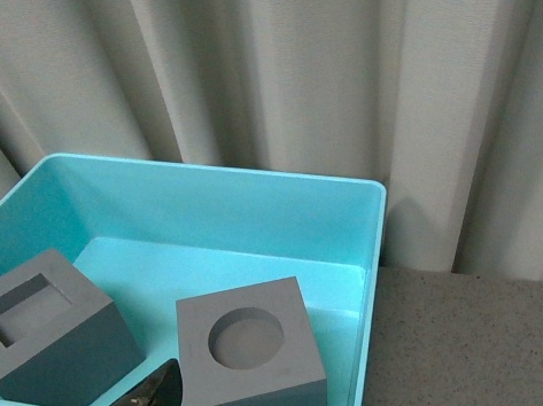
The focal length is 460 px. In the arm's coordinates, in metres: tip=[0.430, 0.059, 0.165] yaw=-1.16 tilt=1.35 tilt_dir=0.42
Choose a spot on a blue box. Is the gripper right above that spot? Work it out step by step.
Blue box: pixel (160, 234)
Where the gripper would land: below the image
Error right in the image ≈ -0.190 m
Error up in the image ≈ 0.316 m
Image right, in the arm's axes = (cos(yaw), sin(yaw)) = (cos(-1.16), sin(-1.16)) = (0.399, -0.917)
Image up, in the arm's axes = (-sin(yaw), cos(yaw)) = (0.917, 0.399)
Move = error right × image right + error up × image up = -0.190 × (0.399, -0.917) + 0.316 × (0.917, 0.399) = (0.214, 0.300) m
Goal = tip + move = (0.430, 0.059) + (0.214, 0.300) = (0.644, 0.359) m
Length of the move = √(0.214² + 0.300²) = 0.369 m
Lined up (within 0.02 m)? 0.369 ≥ 0.02, so no
